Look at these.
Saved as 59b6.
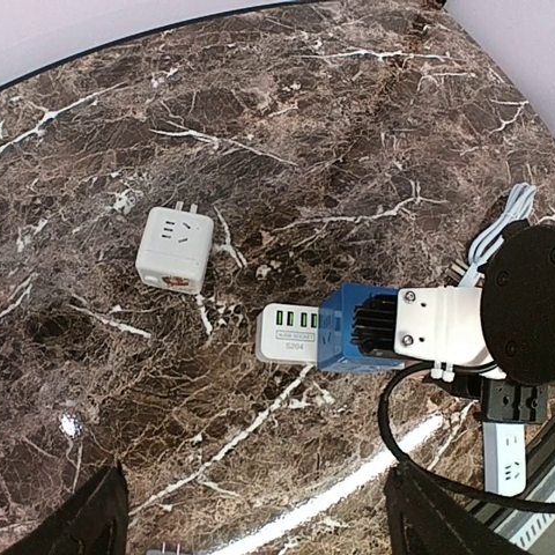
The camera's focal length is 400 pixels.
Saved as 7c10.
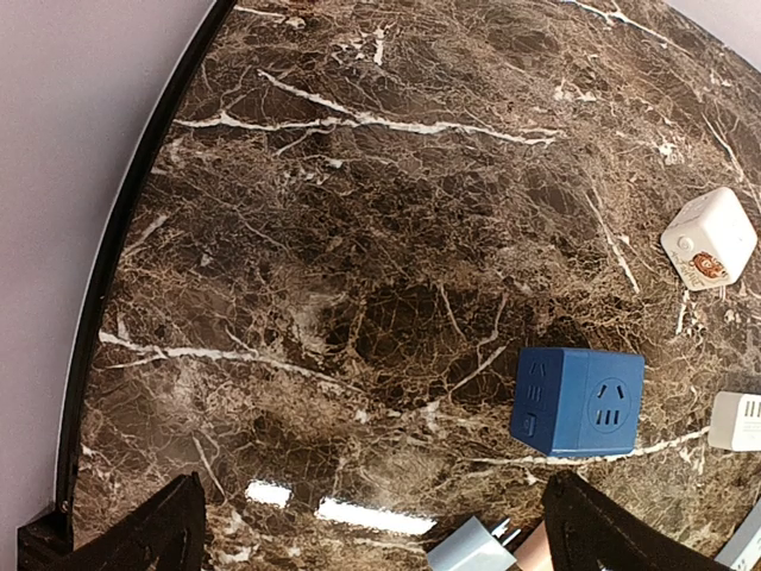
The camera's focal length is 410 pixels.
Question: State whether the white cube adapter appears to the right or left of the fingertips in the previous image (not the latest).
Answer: left

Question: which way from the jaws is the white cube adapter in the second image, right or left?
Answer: right

